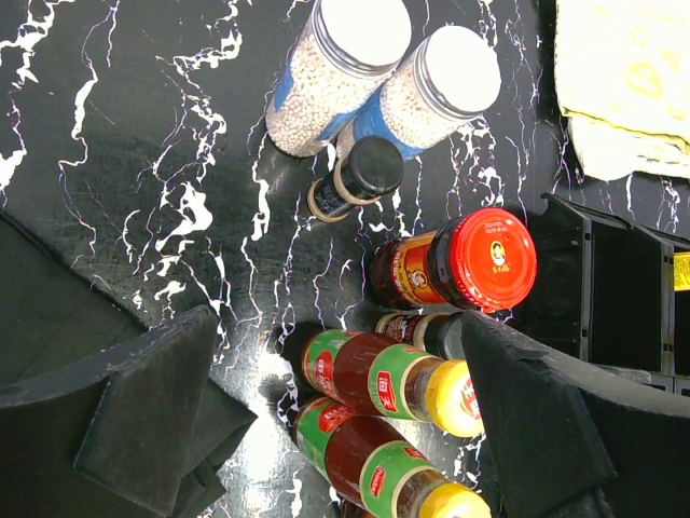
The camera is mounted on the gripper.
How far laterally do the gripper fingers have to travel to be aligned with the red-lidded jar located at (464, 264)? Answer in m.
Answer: Estimate: 0.074 metres to the right.
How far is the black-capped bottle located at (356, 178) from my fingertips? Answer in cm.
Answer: roughly 14.6 centimetres
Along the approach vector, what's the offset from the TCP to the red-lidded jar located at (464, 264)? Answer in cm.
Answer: Estimated 8.7 centimetres.
